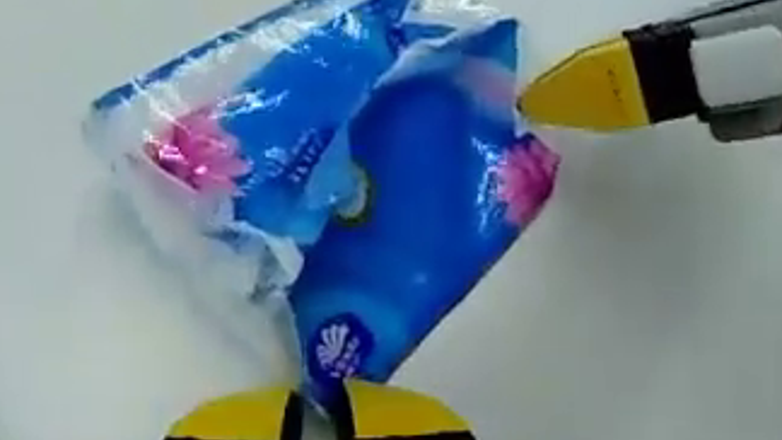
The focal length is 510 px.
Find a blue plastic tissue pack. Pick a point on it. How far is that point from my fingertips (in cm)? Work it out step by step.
Where the fingertips would meet: at (309, 355), depth ~ 12.4 cm
Blue plastic tissue pack: at (334, 165), depth ~ 13.9 cm
Ahead = object depth - fingertip depth = 13.9 - 12.4 = 1.5 cm
Right of the fingertips ~ 0.7 cm
Down from the fingertips ~ -4.8 cm
Straight-line distance = sqrt(ahead**2 + right**2 + down**2) = sqrt(1.5**2 + 0.7**2 + (-4.8)**2) = 5.1 cm
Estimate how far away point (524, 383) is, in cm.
14.1
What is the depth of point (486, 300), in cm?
15.4
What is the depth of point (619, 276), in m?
0.170
